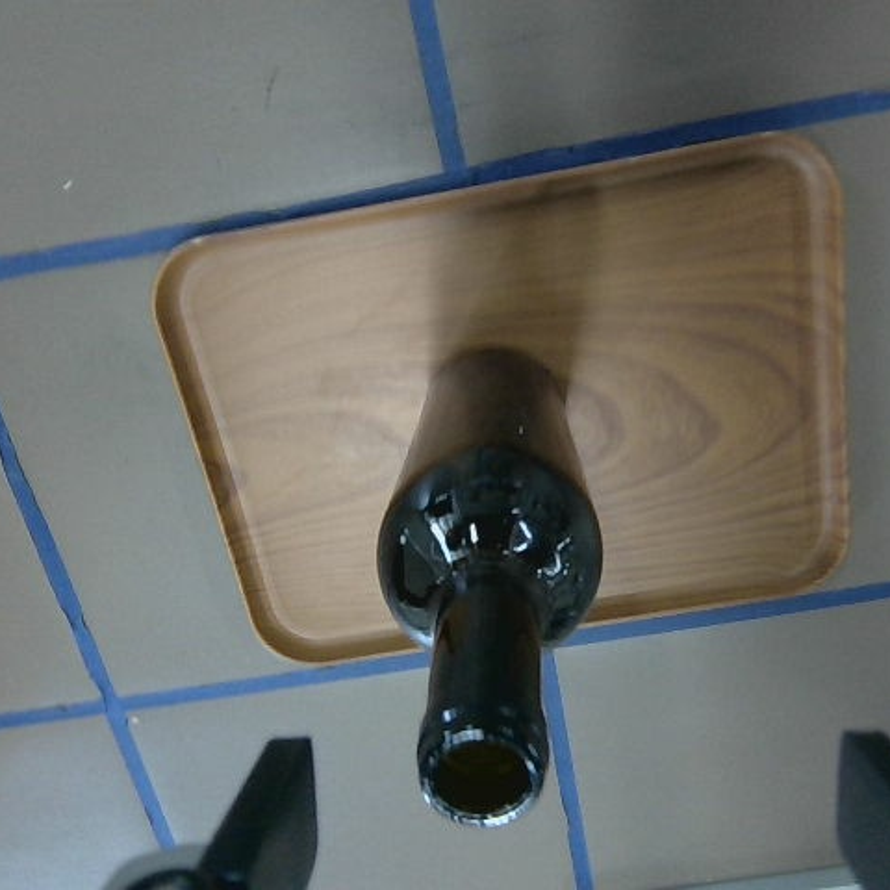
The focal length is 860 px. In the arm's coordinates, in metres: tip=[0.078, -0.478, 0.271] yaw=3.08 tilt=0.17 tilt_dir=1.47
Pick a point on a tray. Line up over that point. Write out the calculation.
Tray: pixel (670, 279)
Going straight down, the gripper lands at: (551, 566)
Gap right in the picture ≈ 0.063 m
Gap up in the picture ≈ 0.062 m
Picture right, in the arm's axes = (cos(yaw), sin(yaw)) = (cos(3.08), sin(3.08)) = (-0.998, 0.062)
Picture up, in the arm's axes = (-sin(yaw), cos(yaw)) = (-0.062, -0.998)
Move = gap right * picture right + gap up * picture up = 0.063 * (-0.998, 0.062) + 0.062 * (-0.062, -0.998) = (-0.067, -0.058) m
Target = tip + move = (0.078, -0.478) + (-0.067, -0.058) = (0.011, -0.536) m
Length of the move = sqrt((-0.067)^2 + (-0.058)^2) = 0.089 m
Lined up before the move (within 0.02 m)? 0.089 >= 0.02, so no
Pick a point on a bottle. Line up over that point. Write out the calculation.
Bottle: pixel (488, 533)
Going straight down, the gripper lands at: (551, 566)
Gap right in the picture ≈ -0.018 m
Gap up in the picture ≈ 0.010 m
Picture right, in the arm's axes = (cos(yaw), sin(yaw)) = (cos(3.08), sin(3.08)) = (-0.998, 0.062)
Picture up, in the arm's axes = (-sin(yaw), cos(yaw)) = (-0.062, -0.998)
Move = gap right * picture right + gap up * picture up = -0.018 * (-0.998, 0.062) + 0.010 * (-0.062, -0.998) = (0.017, -0.011) m
Target = tip + move = (0.078, -0.478) + (0.017, -0.011) = (0.095, -0.489) m
Length of the move = sqrt(0.017^2 + (-0.011)^2) = 0.02025 m
Lined up before the move (within 0.02 m)? 0.02025 >= 0.02, so no
